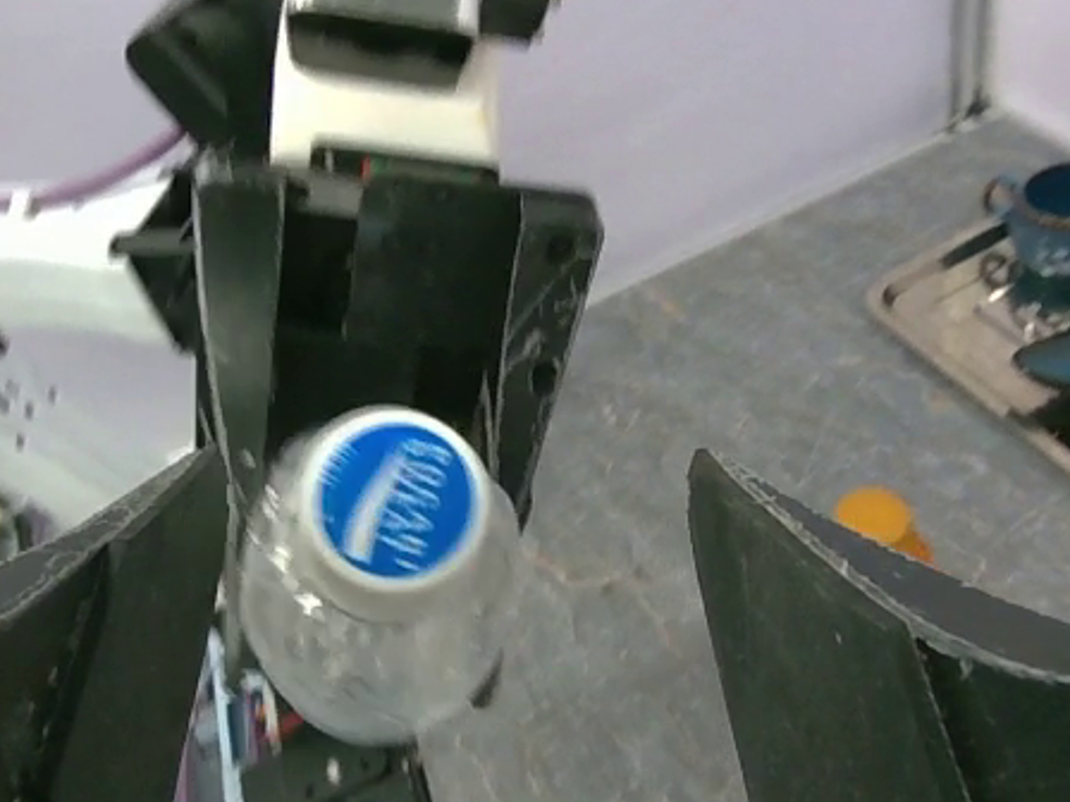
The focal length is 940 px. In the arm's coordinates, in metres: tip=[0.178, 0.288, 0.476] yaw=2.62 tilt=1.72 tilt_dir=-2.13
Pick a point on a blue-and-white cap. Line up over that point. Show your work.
Blue-and-white cap: at (397, 485)
Going straight down, the gripper lands at: (458, 473)
Error right in the picture ≈ -0.008 m
Error up in the picture ≈ -0.004 m
Picture right, in the arm's axes = (cos(yaw), sin(yaw)) = (cos(2.62), sin(2.62)) = (-0.867, 0.498)
Picture up, in the arm's axes = (-sin(yaw), cos(yaw)) = (-0.498, -0.867)
Move = error right × picture right + error up × picture up = -0.008 × (-0.867, 0.498) + (-0.004) × (-0.498, -0.867) = (0.009, -0.001) m
Target = tip + move = (0.178, 0.288) + (0.009, -0.001) = (0.187, 0.287) m
Length of the move = √(0.009² + (-0.001)²) = 0.009 m
Lined up before the move (within 0.02 m)? 0.009 < 0.02, so yes
